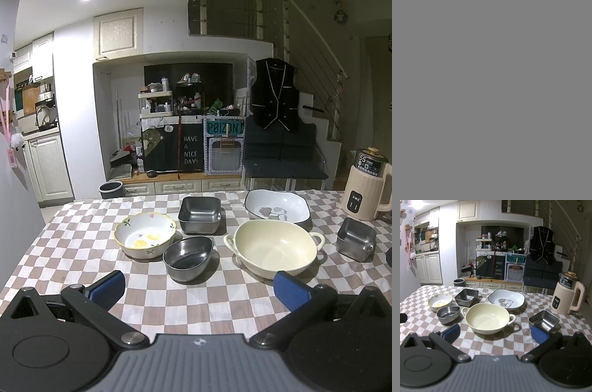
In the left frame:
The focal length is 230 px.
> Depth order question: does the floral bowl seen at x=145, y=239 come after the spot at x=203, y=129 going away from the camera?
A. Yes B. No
B
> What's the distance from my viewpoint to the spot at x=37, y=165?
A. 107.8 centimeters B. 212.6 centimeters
B
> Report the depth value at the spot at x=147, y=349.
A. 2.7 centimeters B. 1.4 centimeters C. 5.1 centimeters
C
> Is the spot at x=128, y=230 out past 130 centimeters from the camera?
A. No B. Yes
A
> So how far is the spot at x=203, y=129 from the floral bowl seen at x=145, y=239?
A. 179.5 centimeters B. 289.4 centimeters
A
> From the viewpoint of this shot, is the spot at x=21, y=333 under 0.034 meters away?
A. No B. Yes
A
